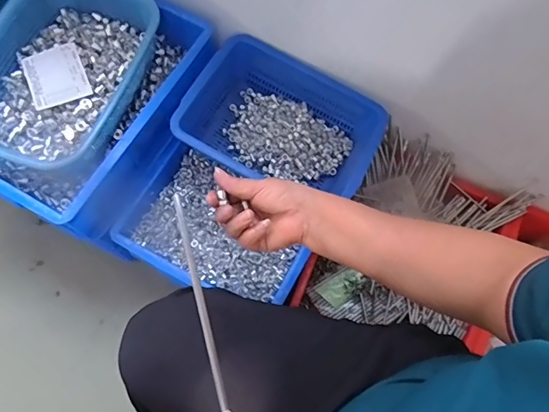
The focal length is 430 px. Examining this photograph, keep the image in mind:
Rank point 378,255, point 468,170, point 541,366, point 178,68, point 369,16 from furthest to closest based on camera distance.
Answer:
point 468,170, point 178,68, point 369,16, point 378,255, point 541,366

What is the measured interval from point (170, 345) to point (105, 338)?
17.99 inches

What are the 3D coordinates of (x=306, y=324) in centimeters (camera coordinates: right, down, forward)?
(3.9, 14.2, 50.4)

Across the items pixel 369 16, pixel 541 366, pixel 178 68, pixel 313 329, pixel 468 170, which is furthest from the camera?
pixel 468 170

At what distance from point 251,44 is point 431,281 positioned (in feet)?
1.719

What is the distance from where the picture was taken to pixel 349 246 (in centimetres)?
44.6

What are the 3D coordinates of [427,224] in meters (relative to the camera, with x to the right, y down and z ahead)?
(0.154, 0.019, 0.435)

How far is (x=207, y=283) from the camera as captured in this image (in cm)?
70.1

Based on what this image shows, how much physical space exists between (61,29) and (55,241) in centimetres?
42.5

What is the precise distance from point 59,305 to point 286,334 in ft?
1.919

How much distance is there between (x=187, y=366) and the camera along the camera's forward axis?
1.501 feet

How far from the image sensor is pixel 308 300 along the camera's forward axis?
2.565 feet

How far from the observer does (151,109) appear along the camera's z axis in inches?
27.61

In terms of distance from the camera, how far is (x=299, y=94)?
0.785 metres

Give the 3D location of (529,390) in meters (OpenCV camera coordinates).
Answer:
(0.125, 0.090, 0.208)

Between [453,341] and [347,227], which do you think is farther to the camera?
[453,341]

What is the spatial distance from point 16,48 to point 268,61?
0.430m

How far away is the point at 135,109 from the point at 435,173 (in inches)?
21.65

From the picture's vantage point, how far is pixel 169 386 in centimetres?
44.6

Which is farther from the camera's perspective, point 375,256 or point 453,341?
point 453,341

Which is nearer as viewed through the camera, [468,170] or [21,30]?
[21,30]

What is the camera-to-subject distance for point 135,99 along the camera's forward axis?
2.420 feet

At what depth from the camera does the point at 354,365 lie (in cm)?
48.6
